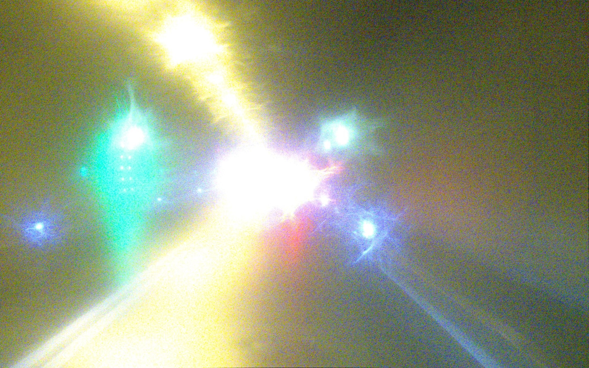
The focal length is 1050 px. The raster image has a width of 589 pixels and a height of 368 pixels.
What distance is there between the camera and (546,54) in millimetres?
13441

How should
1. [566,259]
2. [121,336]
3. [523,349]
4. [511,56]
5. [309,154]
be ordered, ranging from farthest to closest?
[309,154], [511,56], [566,259], [121,336], [523,349]

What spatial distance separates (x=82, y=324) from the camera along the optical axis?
10.2 metres

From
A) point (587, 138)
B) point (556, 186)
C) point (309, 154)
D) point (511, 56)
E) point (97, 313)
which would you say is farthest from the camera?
point (309, 154)

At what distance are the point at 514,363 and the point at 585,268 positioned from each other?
3561mm

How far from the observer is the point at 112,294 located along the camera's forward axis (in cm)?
1269

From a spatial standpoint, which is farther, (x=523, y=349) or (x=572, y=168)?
(x=572, y=168)

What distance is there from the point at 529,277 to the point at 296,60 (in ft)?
68.3

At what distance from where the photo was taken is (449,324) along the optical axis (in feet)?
33.8

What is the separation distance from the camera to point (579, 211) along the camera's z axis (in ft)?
37.1

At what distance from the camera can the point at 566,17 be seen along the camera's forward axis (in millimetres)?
12259

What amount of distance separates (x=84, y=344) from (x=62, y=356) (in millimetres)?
696

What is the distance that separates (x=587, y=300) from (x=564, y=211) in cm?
231

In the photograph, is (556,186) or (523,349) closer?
(523,349)

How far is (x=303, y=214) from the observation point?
120 ft

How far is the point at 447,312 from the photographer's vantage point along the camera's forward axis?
11.3 m

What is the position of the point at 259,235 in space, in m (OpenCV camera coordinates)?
(-1.14, 1.93, 36.68)

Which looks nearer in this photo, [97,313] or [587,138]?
[97,313]

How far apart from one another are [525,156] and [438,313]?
382 cm

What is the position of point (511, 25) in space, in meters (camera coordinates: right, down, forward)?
(3.05, -2.15, 14.68)

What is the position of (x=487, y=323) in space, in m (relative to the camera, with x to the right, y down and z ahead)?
(1.86, 1.36, 10.02)

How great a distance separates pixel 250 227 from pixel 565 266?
81.6 feet

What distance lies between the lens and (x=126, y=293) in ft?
42.4
